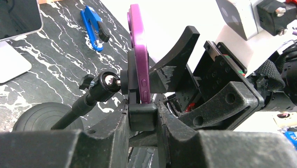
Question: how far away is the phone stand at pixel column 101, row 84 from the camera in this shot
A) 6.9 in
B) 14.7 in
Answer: A

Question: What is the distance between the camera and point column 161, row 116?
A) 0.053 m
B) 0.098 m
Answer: B

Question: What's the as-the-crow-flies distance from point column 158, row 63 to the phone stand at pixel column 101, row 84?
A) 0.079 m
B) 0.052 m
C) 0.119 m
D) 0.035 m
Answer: A

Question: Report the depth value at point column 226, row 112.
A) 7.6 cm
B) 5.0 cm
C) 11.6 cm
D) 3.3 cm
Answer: C

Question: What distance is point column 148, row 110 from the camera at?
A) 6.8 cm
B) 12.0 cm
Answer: B

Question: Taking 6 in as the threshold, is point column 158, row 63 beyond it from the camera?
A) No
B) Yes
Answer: B

